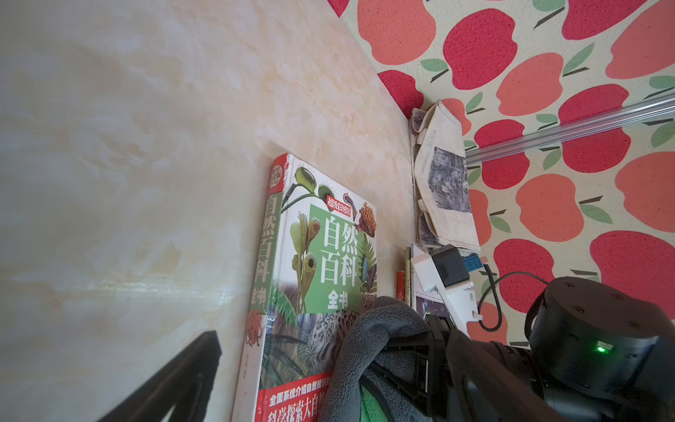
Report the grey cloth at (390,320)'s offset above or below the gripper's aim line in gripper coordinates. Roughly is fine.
Down by 12 centimetres
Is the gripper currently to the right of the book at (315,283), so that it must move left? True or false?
True
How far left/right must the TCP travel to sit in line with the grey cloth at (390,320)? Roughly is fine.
Right by 6 centimetres
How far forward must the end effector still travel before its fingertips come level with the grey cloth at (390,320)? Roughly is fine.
10 centimetres
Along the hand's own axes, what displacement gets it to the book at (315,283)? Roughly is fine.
Left by 2 centimetres; down by 8 centimetres; forward by 11 centimetres
